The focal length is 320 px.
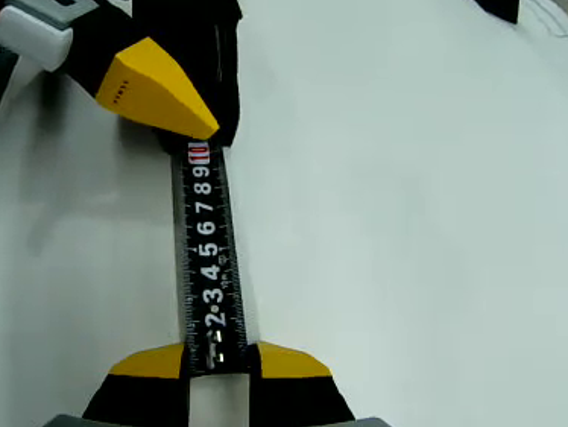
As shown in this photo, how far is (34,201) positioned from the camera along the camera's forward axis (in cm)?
13.5

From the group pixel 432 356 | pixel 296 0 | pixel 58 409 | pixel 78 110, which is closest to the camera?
pixel 58 409

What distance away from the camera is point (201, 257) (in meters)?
0.12

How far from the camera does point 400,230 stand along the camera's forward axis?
6.37 inches

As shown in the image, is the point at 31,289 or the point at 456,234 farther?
the point at 456,234

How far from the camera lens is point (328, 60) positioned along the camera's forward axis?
198 millimetres

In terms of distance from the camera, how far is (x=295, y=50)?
198 mm

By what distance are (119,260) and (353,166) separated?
12.8 cm

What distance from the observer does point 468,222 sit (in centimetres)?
17.1

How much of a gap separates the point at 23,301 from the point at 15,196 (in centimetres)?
6.2

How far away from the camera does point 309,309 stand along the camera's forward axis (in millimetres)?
141

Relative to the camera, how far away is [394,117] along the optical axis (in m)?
0.19

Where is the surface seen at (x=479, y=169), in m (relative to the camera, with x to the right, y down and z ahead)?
(0.133, -0.025, 0.187)

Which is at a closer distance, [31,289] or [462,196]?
[31,289]

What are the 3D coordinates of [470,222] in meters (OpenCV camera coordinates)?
(0.113, 0.008, 0.171)

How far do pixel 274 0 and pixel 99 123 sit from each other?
16.9cm

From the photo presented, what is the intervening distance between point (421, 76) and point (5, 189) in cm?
28.8
